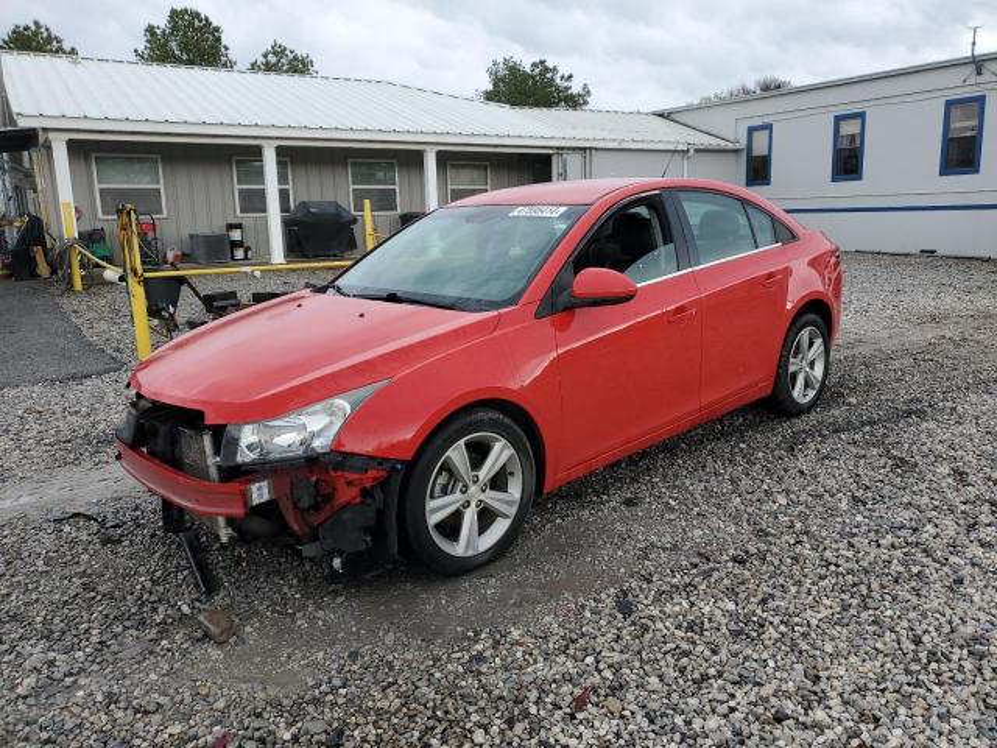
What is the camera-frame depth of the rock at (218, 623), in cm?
315.4
